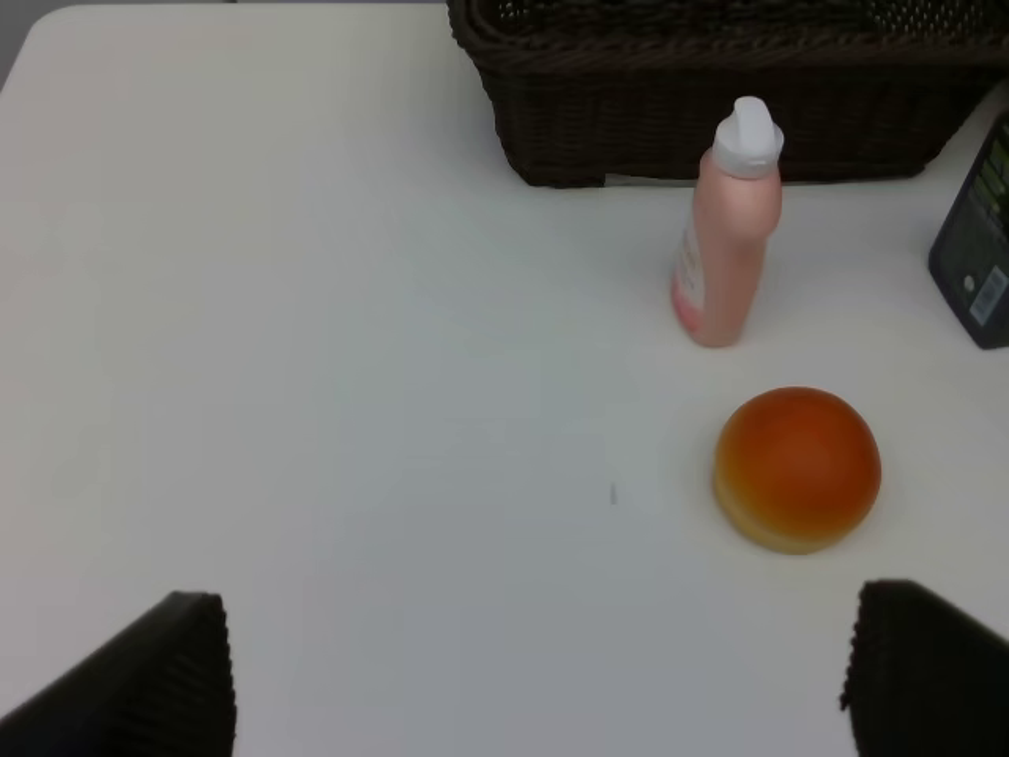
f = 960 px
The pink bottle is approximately 37 mm in width.
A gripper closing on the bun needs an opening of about 67 mm.
